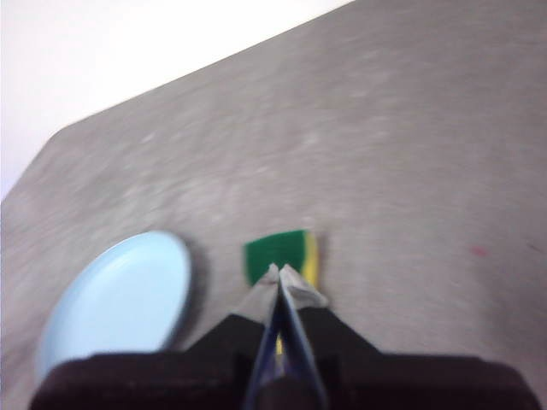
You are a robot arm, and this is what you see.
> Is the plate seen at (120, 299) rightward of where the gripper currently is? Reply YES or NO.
NO
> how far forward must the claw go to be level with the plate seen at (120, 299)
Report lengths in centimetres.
27.3 cm
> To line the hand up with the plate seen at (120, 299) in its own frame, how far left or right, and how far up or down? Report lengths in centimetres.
left by 18.9 cm, down by 20.0 cm
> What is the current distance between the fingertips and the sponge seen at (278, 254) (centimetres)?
21.4 cm
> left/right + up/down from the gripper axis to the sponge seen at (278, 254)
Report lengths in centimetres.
left by 0.1 cm, down by 9.6 cm
